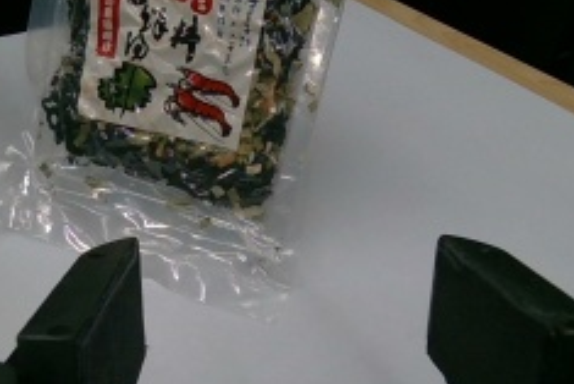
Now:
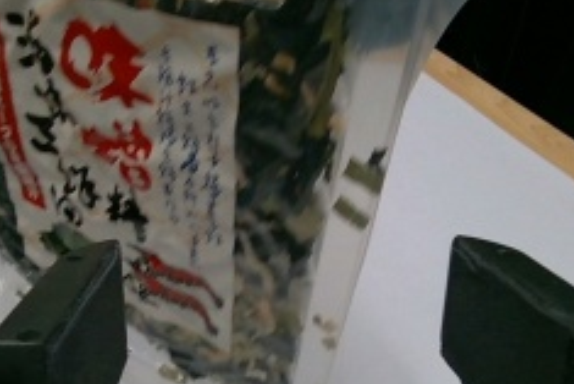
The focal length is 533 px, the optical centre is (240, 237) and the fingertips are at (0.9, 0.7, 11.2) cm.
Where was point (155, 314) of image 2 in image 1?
[181, 132]
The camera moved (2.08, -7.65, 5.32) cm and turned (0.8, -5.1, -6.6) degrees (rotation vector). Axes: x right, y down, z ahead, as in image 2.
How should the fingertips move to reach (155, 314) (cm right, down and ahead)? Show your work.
Match in image 1: (181, 132)
Lens distortion: small
With the camera's turn undone = (181, 132) rotated by (-0.8, 5.1, 6.6) degrees = (241, 137)
Disparity in y = 137 − 314 = -177 px
Pixels from centre = 137 − 237 = -100 px
Depth = (focal length × move down − pixels from centre × move ahead) ÷ disparity = (533 × (-7.65) − (-100) × 5.32) ÷ (-177) = (-4077.45 − (-532)) ÷ (-177) = -3545.45 ÷ (-177) = 20.0 cm
Right of the camera = (x − centre x) × depth ÷ focal length = (155 − 240) × 20.0 ÷ 533 = -3.2 cm
Down from the camera = (y − centre y) × depth ÷ focal length = (314 − 237) × 20.0 ÷ 533 = 2.9 cm
Offset = (right, down, depth) − fingertips = (-3.2, 2.9, 20.0) − (0.9, 0.7, 11.2) = (-4.1, 2.2, 8.8) cm
Would the fingertips close on that exact spot? no
